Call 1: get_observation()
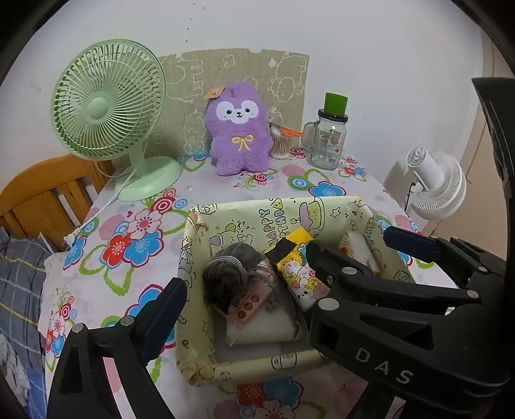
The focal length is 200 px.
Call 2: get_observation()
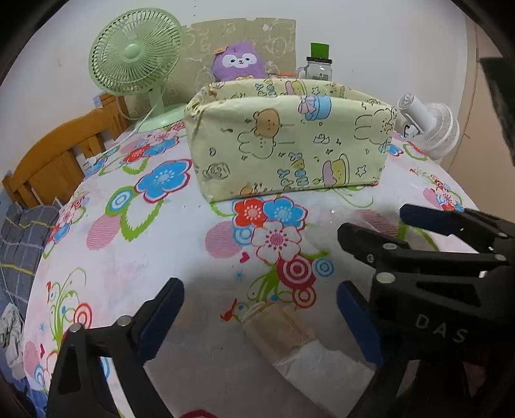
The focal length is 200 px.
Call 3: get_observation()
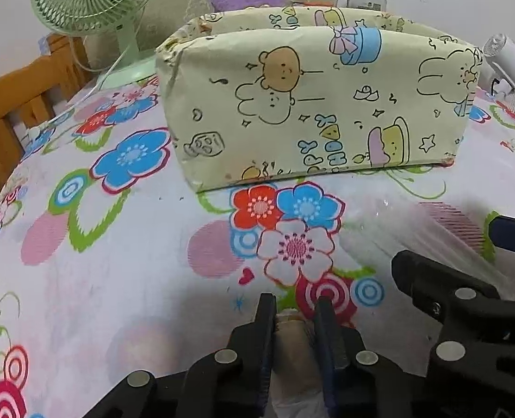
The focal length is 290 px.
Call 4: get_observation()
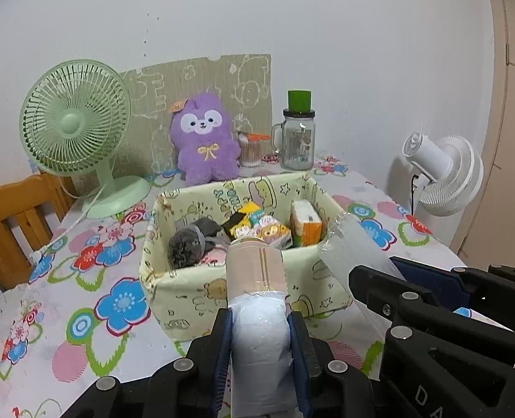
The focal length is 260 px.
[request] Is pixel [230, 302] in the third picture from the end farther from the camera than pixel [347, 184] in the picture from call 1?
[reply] no
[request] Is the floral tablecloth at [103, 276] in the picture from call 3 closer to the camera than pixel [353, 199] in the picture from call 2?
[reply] yes
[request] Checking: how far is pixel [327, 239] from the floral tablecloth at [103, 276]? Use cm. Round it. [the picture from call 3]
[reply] 13
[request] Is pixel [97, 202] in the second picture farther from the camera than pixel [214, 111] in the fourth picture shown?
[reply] no
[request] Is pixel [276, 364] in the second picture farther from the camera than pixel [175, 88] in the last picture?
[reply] no
